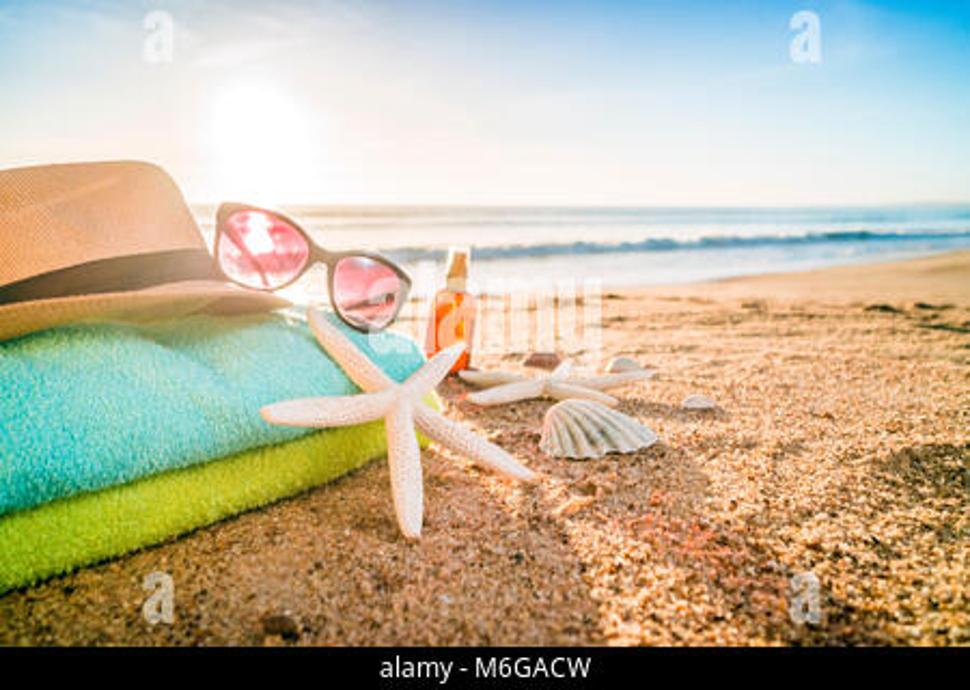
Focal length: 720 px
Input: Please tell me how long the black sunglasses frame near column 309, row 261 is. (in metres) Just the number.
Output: 0.138
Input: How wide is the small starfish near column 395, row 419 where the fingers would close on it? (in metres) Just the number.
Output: 0.114
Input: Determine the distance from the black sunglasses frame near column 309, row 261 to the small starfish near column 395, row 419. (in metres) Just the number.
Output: 0.132
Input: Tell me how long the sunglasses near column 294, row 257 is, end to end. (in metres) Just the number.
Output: 0.137
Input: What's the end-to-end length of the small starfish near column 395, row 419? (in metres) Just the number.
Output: 0.167
